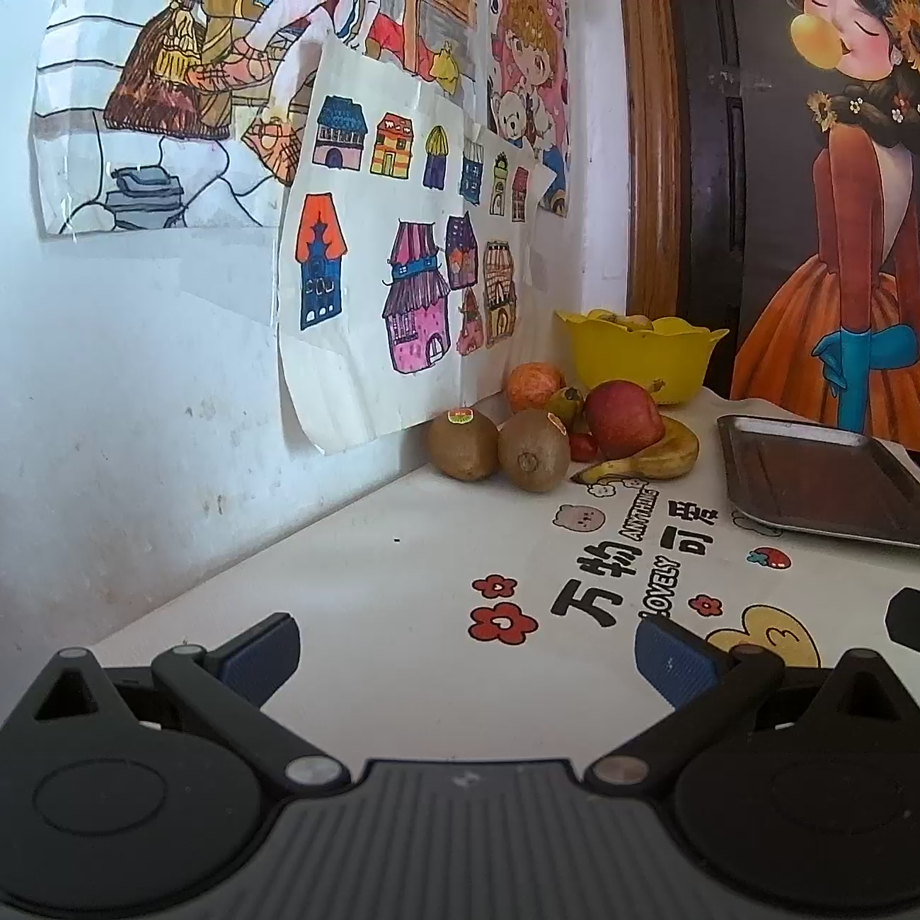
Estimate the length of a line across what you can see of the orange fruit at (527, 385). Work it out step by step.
Physical span ~ 5.9 cm
Edges: (504, 390), (562, 380)
Apparent span = sqrt((562 - 504)**2 + (390 - 380)**2) = 59 px
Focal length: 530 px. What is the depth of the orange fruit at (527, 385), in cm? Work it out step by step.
Distance from the camera = focal length * physical span / apparent span = 530 * 5.9 / 59 = 53.0 cm
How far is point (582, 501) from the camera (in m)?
0.362
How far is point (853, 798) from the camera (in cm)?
4.3
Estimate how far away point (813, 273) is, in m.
0.760
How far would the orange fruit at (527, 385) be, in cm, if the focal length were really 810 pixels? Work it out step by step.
Distance from the camera = focal length * physical span / apparent span = 810 * 5.9 / 59 = 81.0 cm
